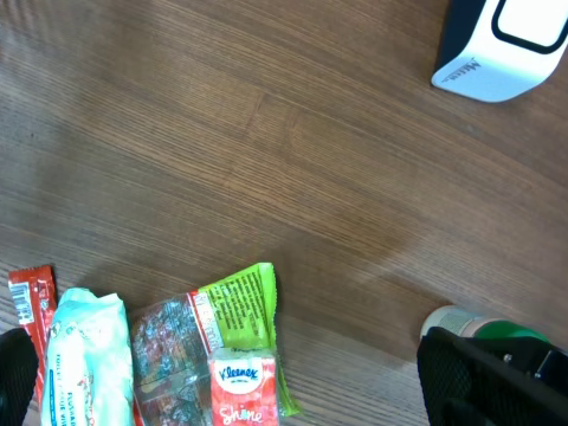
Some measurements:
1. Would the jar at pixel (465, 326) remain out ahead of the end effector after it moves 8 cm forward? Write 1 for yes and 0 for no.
1
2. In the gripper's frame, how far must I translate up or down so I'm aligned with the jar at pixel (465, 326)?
16.9 cm down.
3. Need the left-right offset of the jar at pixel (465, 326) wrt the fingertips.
21.2 cm to the right.
